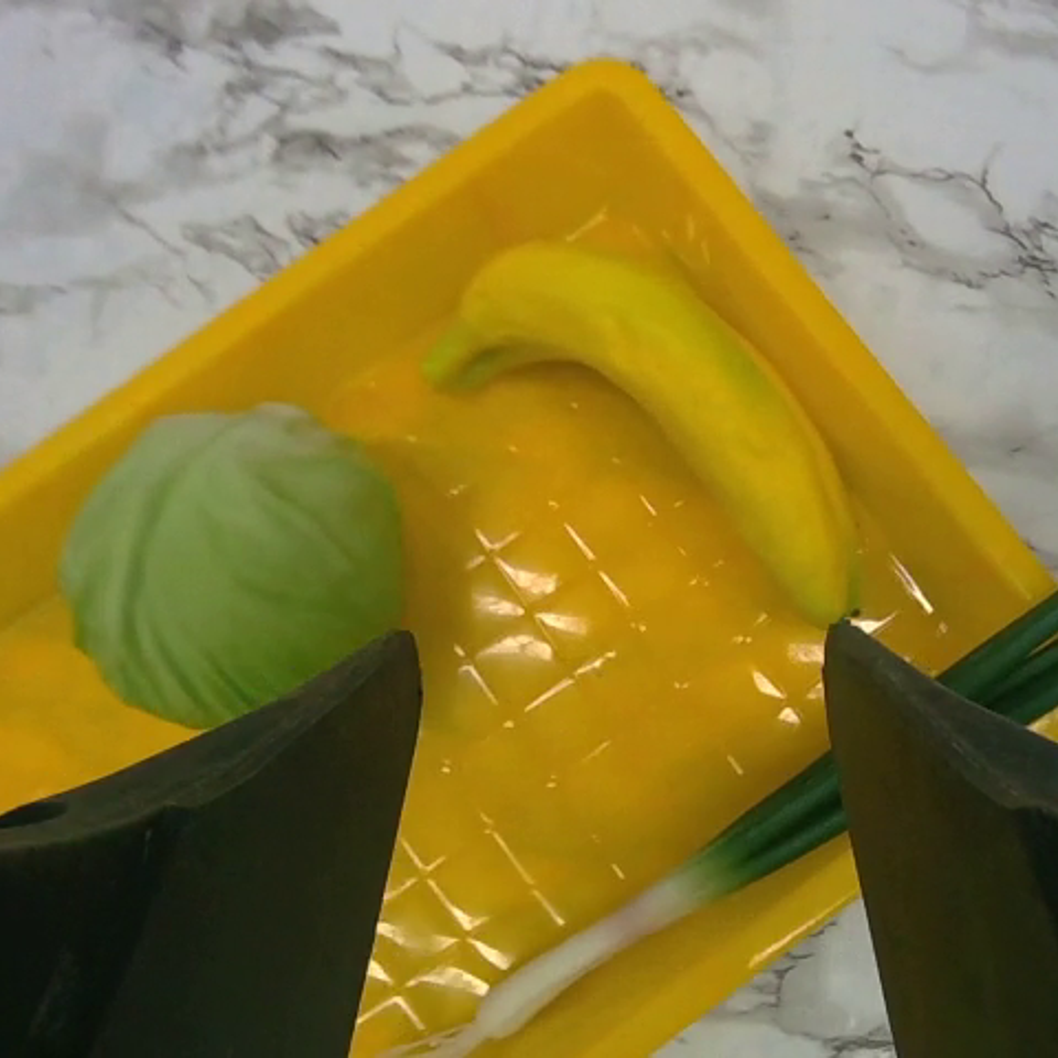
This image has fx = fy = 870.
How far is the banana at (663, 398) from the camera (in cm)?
26.7
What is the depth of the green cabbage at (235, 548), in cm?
23.8
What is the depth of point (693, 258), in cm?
27.9
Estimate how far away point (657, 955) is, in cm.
25.3
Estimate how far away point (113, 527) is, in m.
0.232
